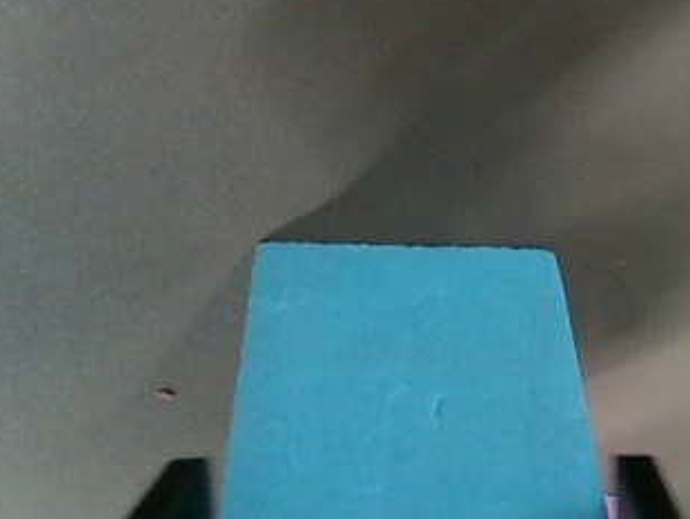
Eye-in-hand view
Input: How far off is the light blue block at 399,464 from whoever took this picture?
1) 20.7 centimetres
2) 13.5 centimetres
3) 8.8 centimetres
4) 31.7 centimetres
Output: 2) 13.5 centimetres
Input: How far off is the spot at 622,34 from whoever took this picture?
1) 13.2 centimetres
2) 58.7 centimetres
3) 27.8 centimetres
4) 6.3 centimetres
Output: 1) 13.2 centimetres
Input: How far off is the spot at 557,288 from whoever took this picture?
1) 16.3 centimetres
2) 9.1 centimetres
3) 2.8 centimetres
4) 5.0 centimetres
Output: 1) 16.3 centimetres
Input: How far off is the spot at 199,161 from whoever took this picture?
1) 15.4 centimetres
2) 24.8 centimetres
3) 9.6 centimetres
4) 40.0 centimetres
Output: 1) 15.4 centimetres
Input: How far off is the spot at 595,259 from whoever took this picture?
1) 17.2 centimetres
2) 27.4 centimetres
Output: 1) 17.2 centimetres
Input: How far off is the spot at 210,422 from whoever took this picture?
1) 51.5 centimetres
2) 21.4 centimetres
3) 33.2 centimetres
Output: 2) 21.4 centimetres
